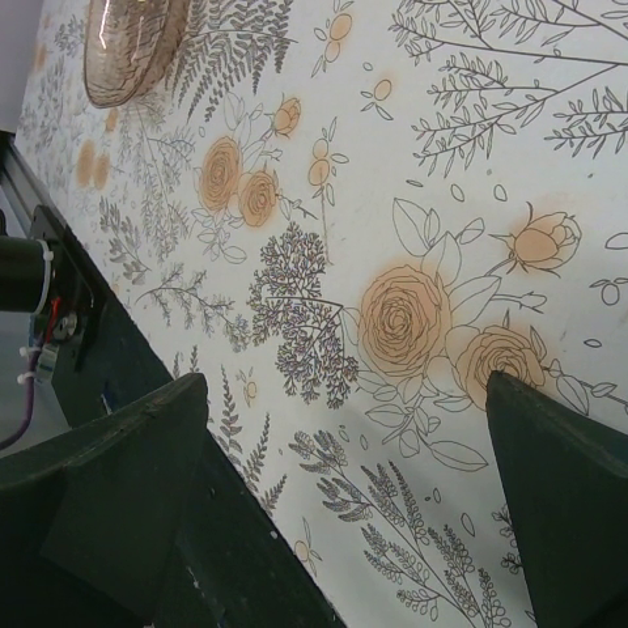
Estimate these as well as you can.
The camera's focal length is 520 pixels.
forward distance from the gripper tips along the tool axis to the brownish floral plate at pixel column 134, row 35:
30.8cm
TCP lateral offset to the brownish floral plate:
15.6cm left
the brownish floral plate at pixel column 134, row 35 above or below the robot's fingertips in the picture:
above
